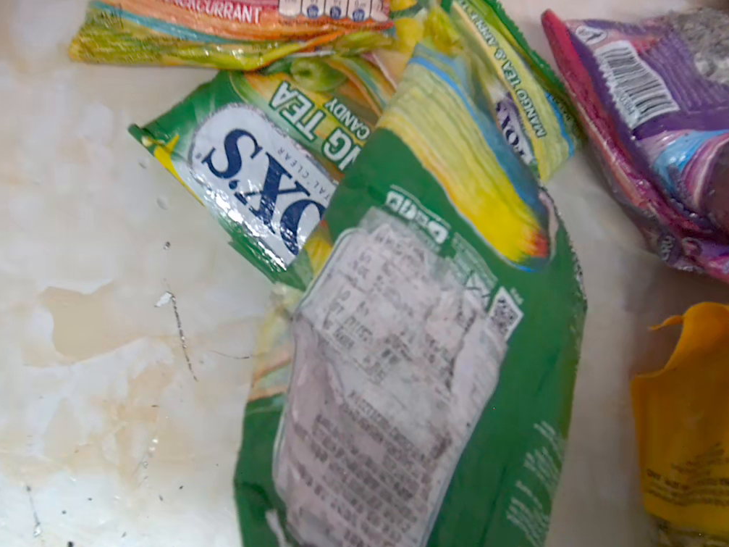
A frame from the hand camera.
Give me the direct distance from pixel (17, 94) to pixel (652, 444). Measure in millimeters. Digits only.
288

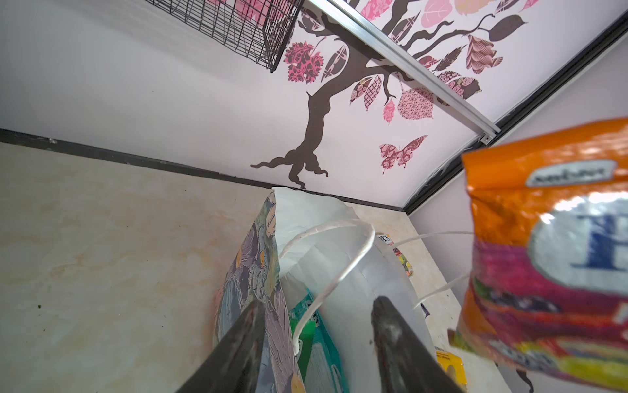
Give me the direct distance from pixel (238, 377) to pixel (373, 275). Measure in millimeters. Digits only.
237

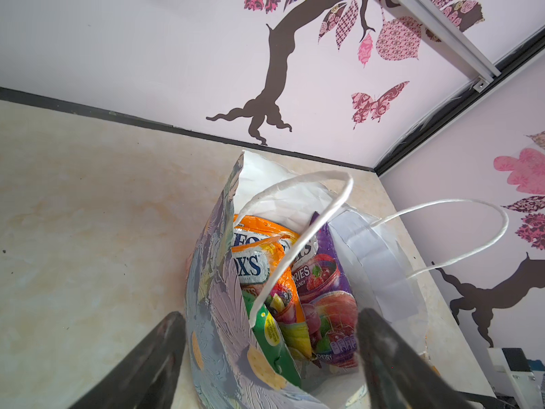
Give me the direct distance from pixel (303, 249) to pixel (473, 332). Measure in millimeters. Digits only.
761

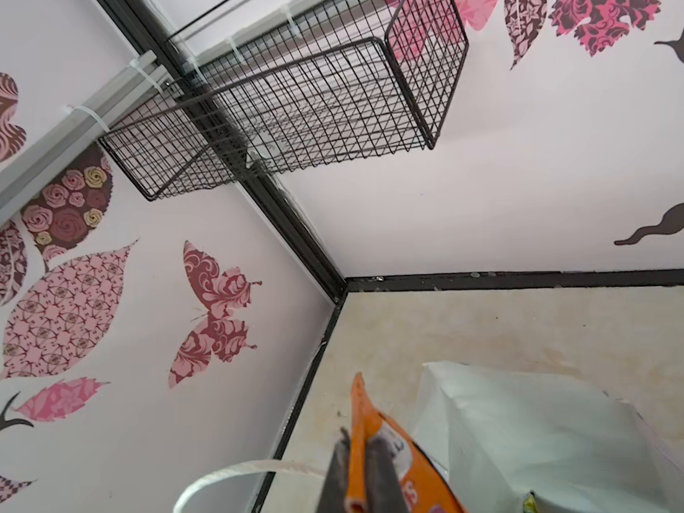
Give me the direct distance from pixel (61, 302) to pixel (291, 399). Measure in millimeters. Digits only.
375

